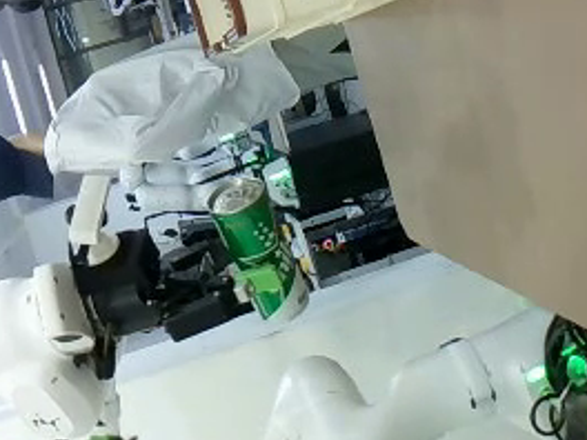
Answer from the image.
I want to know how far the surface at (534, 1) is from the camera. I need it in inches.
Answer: Its depth is about 23in.
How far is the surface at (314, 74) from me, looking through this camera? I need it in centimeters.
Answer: The surface at (314, 74) sits about 209cm away.
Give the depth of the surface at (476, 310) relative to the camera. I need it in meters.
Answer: 1.37m.
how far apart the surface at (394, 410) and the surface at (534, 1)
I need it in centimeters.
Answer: Around 56cm, point to point.
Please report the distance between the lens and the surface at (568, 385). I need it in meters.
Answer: Estimated at 0.94m.
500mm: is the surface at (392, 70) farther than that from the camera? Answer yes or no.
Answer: Yes
